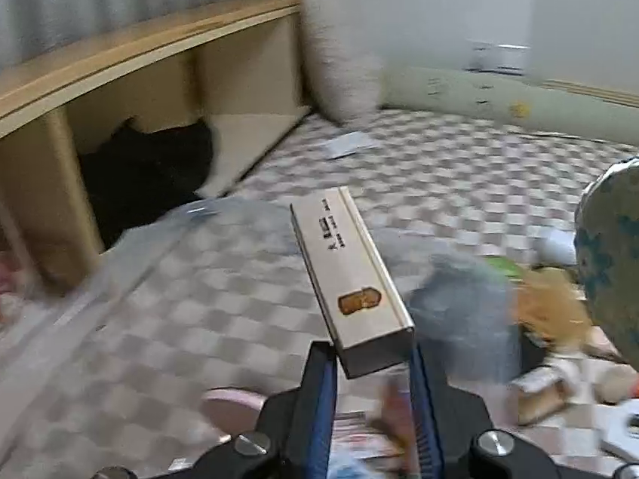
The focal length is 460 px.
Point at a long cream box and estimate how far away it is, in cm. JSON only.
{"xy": [351, 280], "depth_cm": 12.3}
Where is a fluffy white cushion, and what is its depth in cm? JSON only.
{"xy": [340, 62], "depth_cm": 101.5}
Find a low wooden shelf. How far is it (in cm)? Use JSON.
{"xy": [19, 99], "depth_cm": 33.0}
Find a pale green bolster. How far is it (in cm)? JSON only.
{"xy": [525, 99], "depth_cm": 117.6}
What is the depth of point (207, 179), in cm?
77.8
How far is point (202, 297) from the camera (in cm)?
56.8
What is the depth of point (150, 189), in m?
0.648
